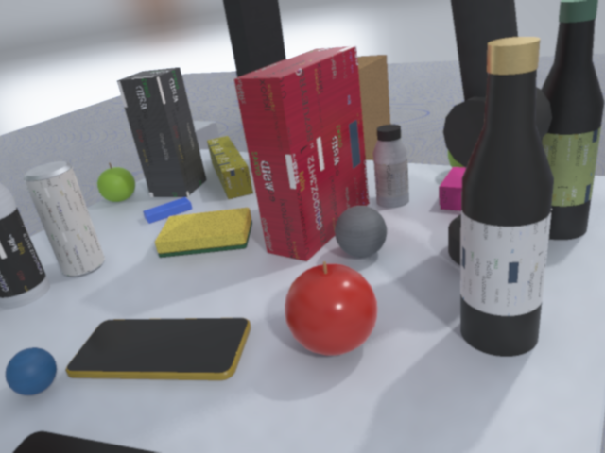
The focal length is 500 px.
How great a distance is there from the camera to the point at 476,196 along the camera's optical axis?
0.349 meters

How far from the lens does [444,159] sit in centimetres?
254.1

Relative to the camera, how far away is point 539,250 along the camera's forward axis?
0.357 m

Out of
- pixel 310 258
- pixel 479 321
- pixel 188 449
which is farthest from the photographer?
pixel 310 258

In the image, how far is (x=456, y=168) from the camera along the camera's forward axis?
2.174 ft

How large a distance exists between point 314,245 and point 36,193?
1.041ft

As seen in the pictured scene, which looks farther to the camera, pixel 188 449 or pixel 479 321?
pixel 479 321

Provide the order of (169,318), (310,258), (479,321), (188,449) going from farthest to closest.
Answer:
1. (310,258)
2. (169,318)
3. (479,321)
4. (188,449)

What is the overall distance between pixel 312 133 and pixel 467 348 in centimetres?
26.4

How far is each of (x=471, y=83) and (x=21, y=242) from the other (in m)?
0.491

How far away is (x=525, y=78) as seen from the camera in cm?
31.5

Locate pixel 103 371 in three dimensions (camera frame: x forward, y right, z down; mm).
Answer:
(428, -173, 126)

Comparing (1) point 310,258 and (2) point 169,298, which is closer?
(2) point 169,298

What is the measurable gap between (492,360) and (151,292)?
1.157ft

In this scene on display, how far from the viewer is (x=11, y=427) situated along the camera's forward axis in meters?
0.394

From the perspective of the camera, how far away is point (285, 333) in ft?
1.493

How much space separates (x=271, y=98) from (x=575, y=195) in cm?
31.8

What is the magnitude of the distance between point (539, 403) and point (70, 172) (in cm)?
51.3

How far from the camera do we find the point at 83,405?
1.330 ft

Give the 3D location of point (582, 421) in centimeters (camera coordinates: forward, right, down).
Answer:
(33.6, 18.4, 12.8)

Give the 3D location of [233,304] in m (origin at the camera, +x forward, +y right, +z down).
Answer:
(0.507, -0.070, 0.080)

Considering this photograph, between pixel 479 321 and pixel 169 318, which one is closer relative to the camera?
pixel 479 321

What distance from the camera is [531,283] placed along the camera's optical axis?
0.367 m
